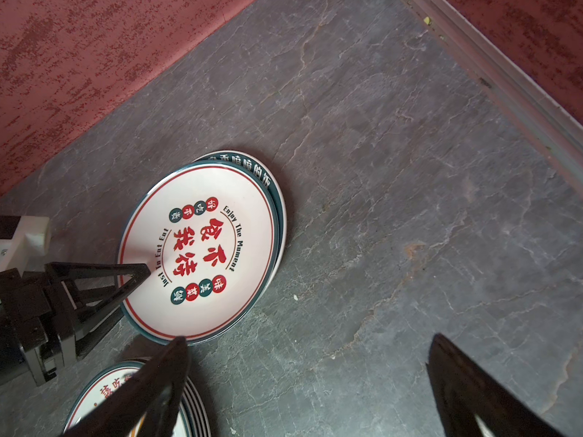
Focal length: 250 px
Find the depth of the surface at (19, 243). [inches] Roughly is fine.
10in.
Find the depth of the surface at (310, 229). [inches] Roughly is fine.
11in.
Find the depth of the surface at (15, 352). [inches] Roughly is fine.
8in.
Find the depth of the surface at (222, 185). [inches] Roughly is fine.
12in.
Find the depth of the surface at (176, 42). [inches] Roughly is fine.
18in.
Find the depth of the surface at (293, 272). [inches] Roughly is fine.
11in.
